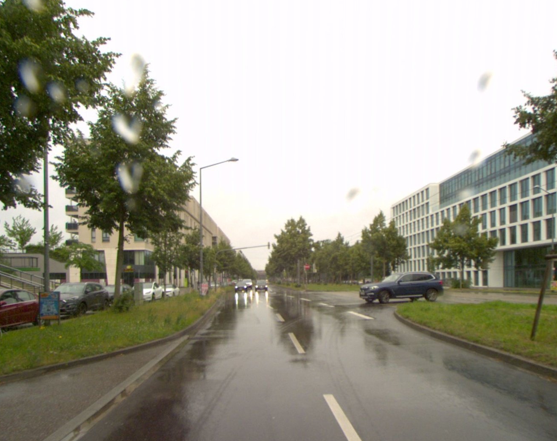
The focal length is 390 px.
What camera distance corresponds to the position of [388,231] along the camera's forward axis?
52.1 m

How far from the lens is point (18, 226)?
67.0m

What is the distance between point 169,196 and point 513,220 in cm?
6310

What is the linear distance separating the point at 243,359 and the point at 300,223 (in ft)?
154

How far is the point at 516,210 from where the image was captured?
63.1 meters

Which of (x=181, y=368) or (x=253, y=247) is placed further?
(x=253, y=247)

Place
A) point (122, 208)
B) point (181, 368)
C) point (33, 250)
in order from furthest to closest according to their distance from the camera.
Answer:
1. point (33, 250)
2. point (122, 208)
3. point (181, 368)

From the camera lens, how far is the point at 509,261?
6833cm

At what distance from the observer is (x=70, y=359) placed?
282 inches

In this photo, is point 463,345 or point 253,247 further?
point 253,247

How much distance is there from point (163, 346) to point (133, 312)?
25.5 feet

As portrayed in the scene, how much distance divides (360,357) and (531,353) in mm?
3175

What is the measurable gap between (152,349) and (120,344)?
0.74 m

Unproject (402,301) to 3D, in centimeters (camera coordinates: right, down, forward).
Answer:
(673, 444, 2057)

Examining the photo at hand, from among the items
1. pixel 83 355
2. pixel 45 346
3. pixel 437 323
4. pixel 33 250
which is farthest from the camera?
pixel 33 250

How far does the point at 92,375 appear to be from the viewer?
6588 mm

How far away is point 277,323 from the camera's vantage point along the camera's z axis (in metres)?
14.5

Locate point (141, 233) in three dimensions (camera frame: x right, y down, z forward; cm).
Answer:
(-557, 62, 1566)

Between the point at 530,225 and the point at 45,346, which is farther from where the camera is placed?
the point at 530,225

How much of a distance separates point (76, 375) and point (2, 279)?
38.4 metres

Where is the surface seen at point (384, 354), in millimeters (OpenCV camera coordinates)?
(2330, 2958, 8169)

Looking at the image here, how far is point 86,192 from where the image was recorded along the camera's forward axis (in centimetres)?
1620

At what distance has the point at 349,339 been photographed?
10.3 metres
